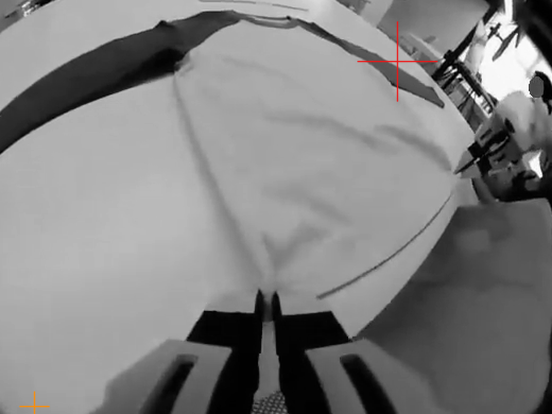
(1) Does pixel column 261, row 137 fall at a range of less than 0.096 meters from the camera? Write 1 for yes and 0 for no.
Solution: 0
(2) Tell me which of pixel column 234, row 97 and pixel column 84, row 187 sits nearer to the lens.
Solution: Pixel column 84, row 187
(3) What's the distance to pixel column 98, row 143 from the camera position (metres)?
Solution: 0.130 meters
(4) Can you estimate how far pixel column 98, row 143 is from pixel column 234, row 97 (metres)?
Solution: 0.129 meters
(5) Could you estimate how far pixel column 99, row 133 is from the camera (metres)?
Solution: 0.133 meters
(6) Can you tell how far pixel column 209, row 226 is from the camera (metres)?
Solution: 0.139 meters
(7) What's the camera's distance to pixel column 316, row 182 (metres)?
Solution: 0.175 meters
